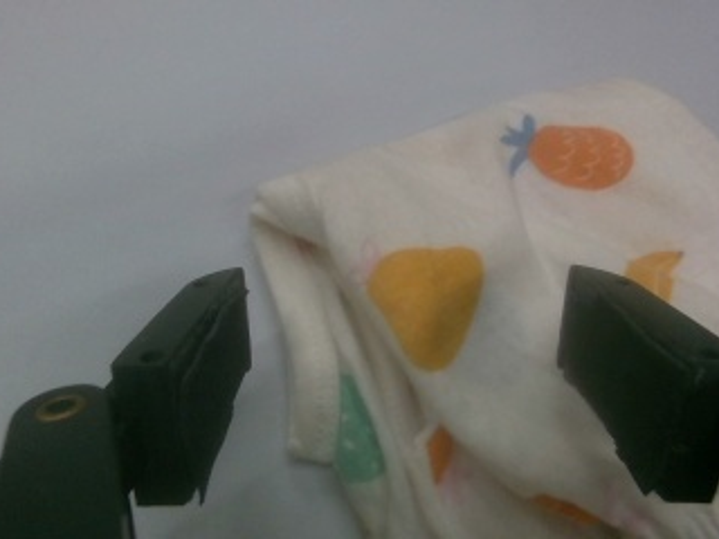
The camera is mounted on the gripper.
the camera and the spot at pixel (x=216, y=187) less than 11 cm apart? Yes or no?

no

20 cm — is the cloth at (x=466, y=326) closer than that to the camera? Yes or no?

yes

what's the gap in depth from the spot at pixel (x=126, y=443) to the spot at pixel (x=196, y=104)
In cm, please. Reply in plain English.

It's 9.3 cm deeper.

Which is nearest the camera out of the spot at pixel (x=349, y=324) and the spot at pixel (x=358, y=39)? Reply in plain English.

Pretty sure it's the spot at pixel (x=349, y=324).

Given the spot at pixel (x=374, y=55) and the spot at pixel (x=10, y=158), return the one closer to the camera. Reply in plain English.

That's the spot at pixel (x=10, y=158).

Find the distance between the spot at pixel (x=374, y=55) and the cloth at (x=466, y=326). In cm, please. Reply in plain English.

Straight line: 12.0 cm.

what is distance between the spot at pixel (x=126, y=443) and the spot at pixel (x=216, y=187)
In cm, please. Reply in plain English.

I get 9.2 cm.

